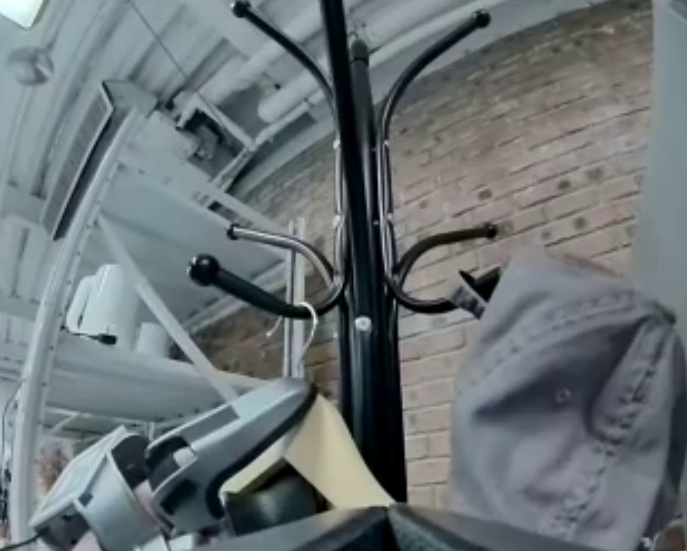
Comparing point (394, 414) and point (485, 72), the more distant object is point (485, 72).
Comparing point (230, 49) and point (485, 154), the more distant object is point (230, 49).
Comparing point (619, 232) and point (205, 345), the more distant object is point (205, 345).
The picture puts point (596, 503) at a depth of 10.0 centimeters.
